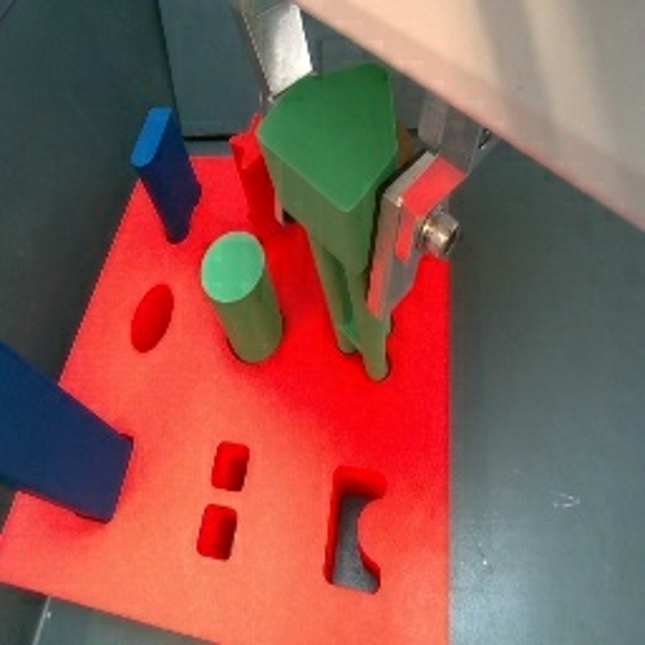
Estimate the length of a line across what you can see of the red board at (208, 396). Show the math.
Real size: about 22.4 cm
Opposite edges: (71, 357), (446, 466)
Size in the image = sqrt((446 - 71)^2 + (466 - 357)^2) = 391 px
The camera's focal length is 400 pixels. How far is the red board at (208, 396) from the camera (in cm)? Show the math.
Distance = focal length * real size / size in the image = 400 * 22.4 / 391 = 22.9 cm
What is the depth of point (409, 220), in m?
0.103
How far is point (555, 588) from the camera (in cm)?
21.0
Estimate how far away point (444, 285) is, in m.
0.233
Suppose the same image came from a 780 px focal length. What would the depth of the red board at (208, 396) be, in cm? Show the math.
Distance = focal length * real size / size in the image = 780 * 22.4 / 391 = 44.7 cm
